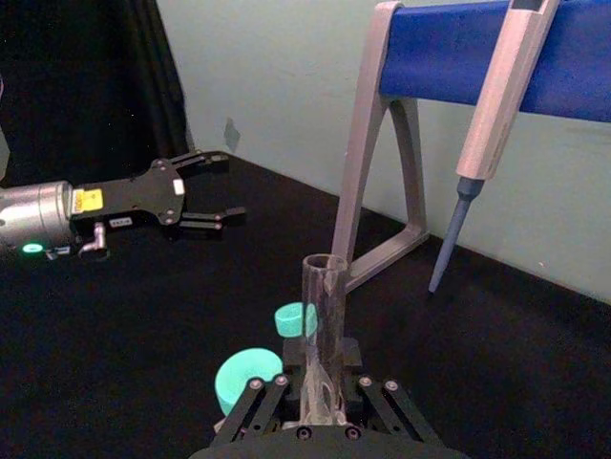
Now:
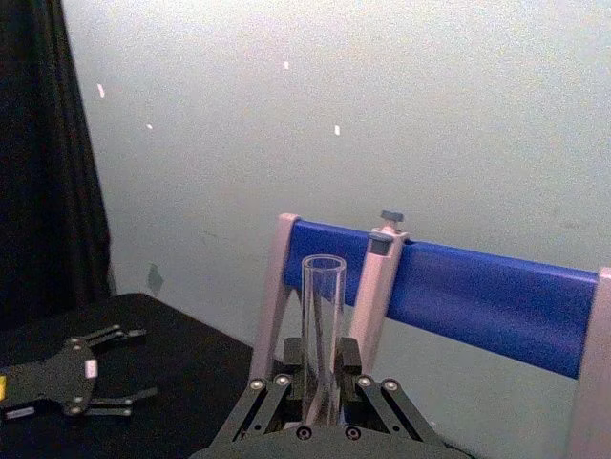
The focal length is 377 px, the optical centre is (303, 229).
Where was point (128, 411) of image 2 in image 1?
[218, 225]
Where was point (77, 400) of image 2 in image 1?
[169, 212]
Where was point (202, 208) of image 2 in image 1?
[277, 43]
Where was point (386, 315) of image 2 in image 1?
[520, 107]
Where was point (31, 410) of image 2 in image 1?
[130, 221]
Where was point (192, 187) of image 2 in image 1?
[265, 18]
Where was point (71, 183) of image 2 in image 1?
[139, 34]
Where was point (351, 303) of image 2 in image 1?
[475, 99]
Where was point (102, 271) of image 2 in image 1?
[181, 131]
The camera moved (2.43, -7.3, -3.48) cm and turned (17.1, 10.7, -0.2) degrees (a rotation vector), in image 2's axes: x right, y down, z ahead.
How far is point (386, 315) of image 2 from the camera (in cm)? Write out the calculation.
Same point in image 1: (520, 107)
Lens distortion: small
Without the rotation = (520, 107) rotated by (-17.1, -10.7, 0.2) degrees = (427, 229)
Parallax in y = 229 - 315 = -86 px
Pixels from centre = 229 - 229 = 0 px
Depth = (focal length * move down - pixels from centre * move ahead) / parallax = (377 * (-7.3) - 0 * (-3.48)) / (-86) = (-2752.1 - 0) / (-86) = -2752.1 / (-86) = 32.0 cm
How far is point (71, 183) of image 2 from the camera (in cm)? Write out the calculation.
Same point in image 1: (139, 34)
Lens distortion: small
Without the rotation = (139, 34) rotated by (-17.1, -10.7, 0.2) degrees = (70, 148)
Parallax in y = 148 - 183 = -35 px
Pixels from centre = 148 - 229 = -81 px
Depth = (focal length * move down - pixels from centre * move ahead) / parallax = (377 * (-7.3) - (-81) * (-3.48)) / (-35) = (-2752.1 - 281.88) / (-35) = -3033.98 / (-35) = 86.7 cm
